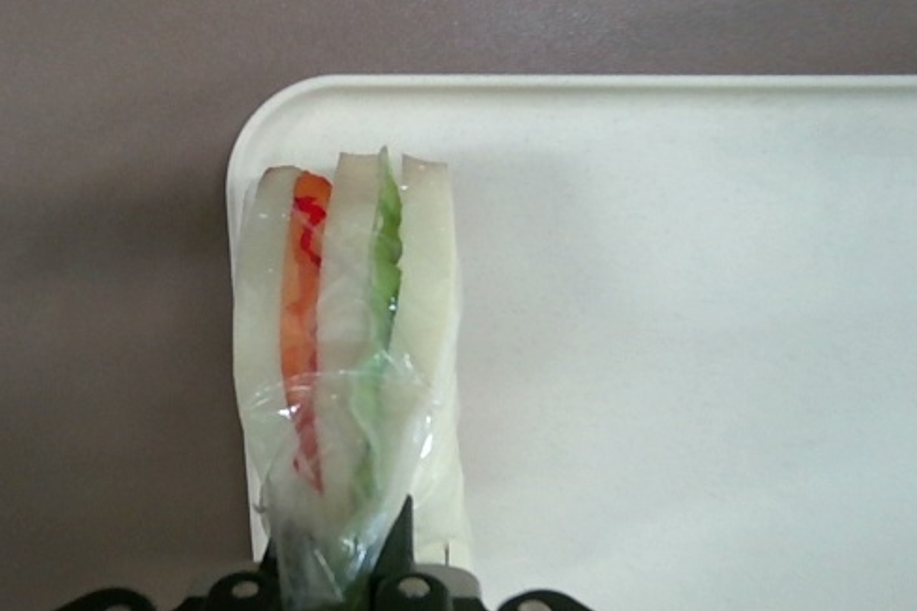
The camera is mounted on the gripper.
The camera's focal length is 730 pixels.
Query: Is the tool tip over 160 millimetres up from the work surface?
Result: No
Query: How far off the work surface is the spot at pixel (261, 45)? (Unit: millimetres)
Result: It's 0 millimetres up.
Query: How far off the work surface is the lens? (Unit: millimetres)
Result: The camera is at 232 millimetres.
